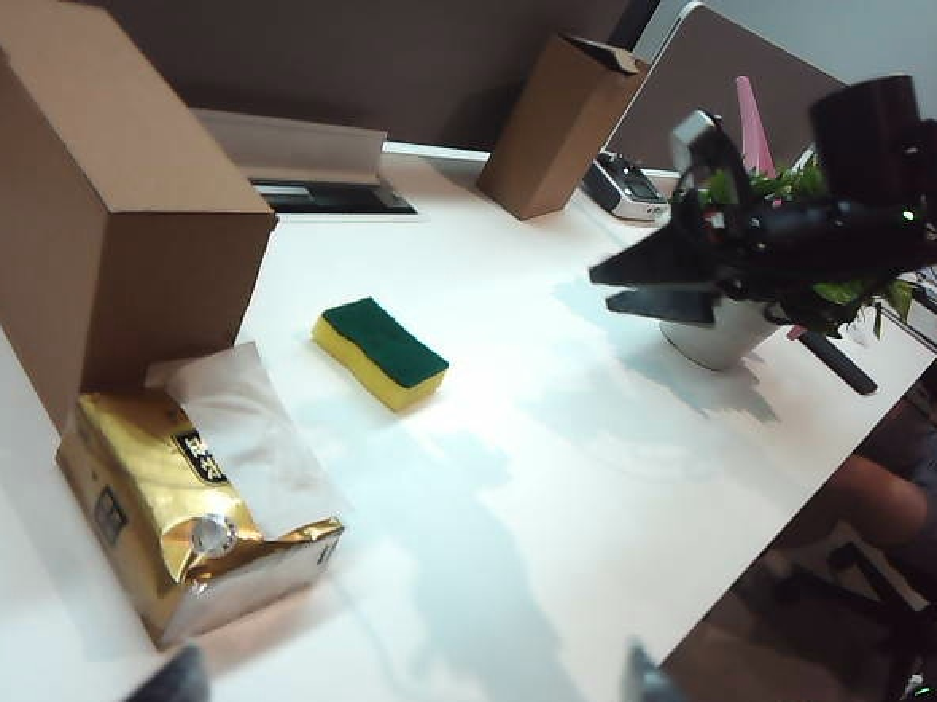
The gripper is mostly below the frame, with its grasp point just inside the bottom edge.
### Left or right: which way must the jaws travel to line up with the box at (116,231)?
Left, I think.

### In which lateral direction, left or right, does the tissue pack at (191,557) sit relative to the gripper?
left

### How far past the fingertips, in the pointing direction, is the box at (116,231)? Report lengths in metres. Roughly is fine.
About 0.27 metres.

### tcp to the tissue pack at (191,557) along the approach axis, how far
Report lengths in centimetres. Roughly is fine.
Estimated 20 centimetres.

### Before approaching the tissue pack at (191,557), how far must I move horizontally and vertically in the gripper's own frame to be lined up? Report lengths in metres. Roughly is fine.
You'd move 0.14 metres left and 0.17 metres down.

